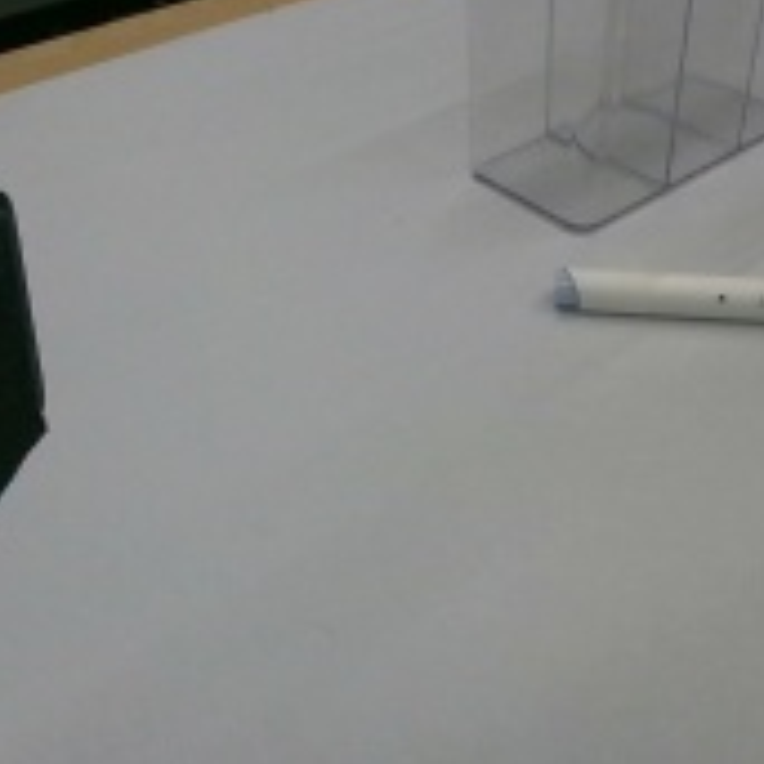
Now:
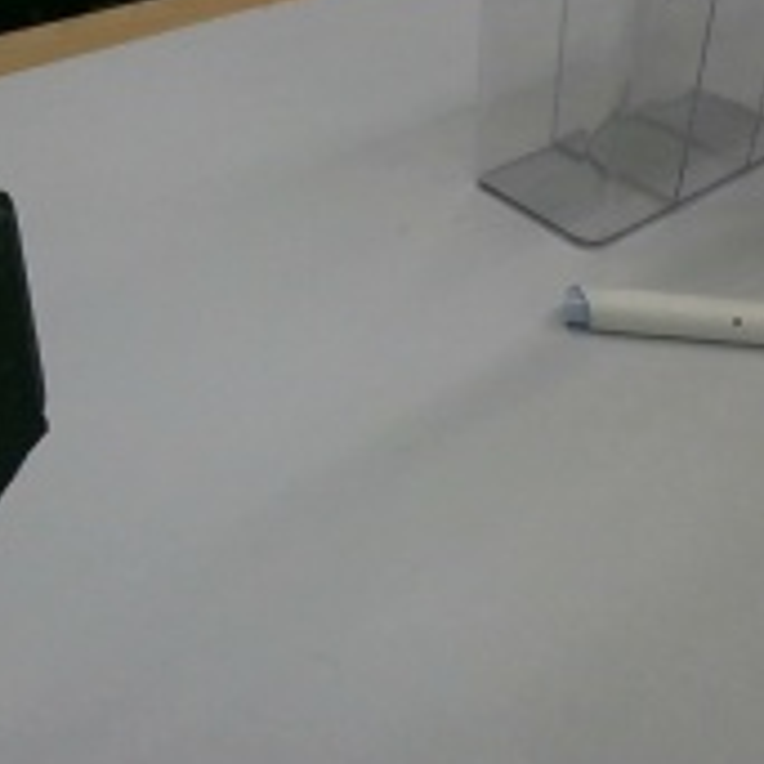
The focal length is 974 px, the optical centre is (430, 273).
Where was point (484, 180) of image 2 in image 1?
[479, 172]
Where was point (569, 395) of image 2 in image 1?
[560, 374]
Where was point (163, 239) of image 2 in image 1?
[170, 239]
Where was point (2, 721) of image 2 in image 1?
[21, 691]
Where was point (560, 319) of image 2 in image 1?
[550, 302]
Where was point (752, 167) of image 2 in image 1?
[744, 149]
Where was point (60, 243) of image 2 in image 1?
[72, 246]
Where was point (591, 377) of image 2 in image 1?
[582, 357]
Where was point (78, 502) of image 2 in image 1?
[91, 489]
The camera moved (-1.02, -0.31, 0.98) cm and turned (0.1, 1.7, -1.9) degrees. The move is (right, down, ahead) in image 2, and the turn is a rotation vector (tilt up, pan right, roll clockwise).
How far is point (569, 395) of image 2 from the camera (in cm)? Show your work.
Same point in image 1: (560, 374)
Lens distortion: small
Without the rotation = (560, 374) rotated by (-0.1, -1.7, 1.9) degrees = (527, 379)
Disparity in x = 527 - 569 = -42 px
Pixels from centre = 527 - 430 = 97 px
Depth = (focal length * move right - pixels from centre * move ahead) / disparity = (974 * (-1.02) - 97 * 0.98) / (-42) = (-993.48 - 95.06) / (-42) = -1088.54 / (-42) = 25.9 cm
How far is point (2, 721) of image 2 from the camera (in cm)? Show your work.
Same point in image 1: (21, 691)
Lens distortion: small
Without the rotation = (21, 691) rotated by (-0.1, -1.7, 1.9) degrees = (-28, 684)
Disparity in y = 684 - 721 = -37 px
Pixels from centre = 684 - 273 = 411 px
Depth = (focal length * move down - pixels from centre * move ahead) / disparity = (974 * (-0.31) - 411 * 0.98) / (-37) = (-301.94 - 402.78) / (-37) = -704.72 / (-37) = 19.0 cm
